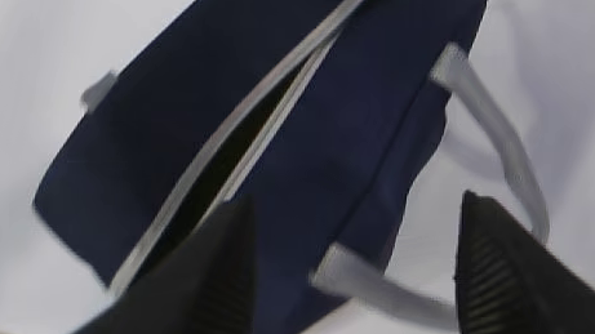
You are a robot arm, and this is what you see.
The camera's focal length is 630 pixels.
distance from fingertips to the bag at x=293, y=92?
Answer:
6.3 in.
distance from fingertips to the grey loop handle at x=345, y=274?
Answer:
6.1 in.
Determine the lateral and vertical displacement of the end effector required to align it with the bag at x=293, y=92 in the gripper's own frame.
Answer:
0.9 in left, then 1.3 in down.
